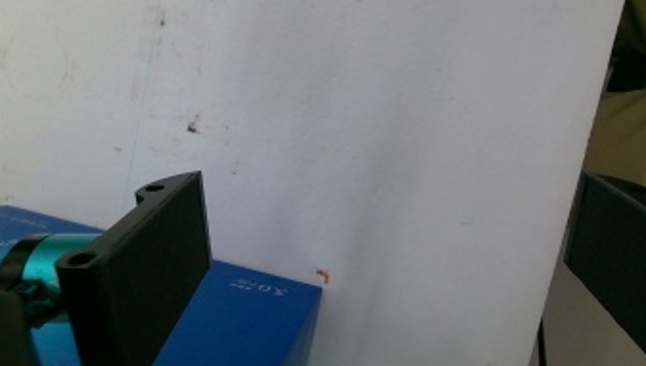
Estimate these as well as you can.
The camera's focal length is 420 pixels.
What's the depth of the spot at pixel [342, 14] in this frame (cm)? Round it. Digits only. 27
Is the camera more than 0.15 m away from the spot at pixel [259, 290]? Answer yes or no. Yes.
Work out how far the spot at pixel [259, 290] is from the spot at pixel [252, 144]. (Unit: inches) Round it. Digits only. 4
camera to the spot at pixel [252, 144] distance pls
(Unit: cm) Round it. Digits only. 29
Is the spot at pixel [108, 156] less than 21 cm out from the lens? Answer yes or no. No.
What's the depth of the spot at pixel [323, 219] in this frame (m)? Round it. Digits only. 0.28
